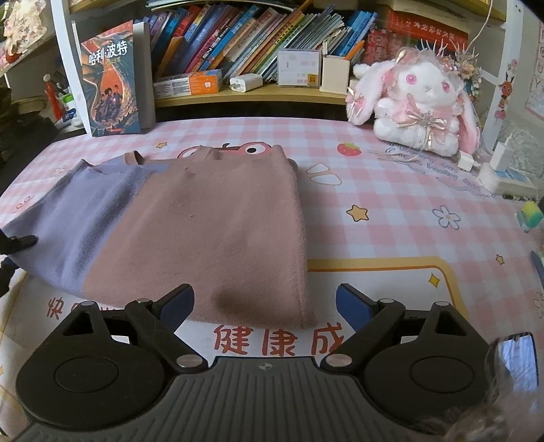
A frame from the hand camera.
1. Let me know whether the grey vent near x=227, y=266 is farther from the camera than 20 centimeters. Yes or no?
This photo doesn't show any grey vent.
2. Based on this photo, what's the distance between the spot at x=168, y=179 and the spot at x=158, y=176?
About 1.8 centimeters.
3. Which is closer: the spot at x=248, y=114, the spot at x=247, y=181?
The spot at x=247, y=181.
4. How long would a straight line from the worktop near x=390, y=217 to the spot at x=75, y=252 be?
About 35.0 centimeters.
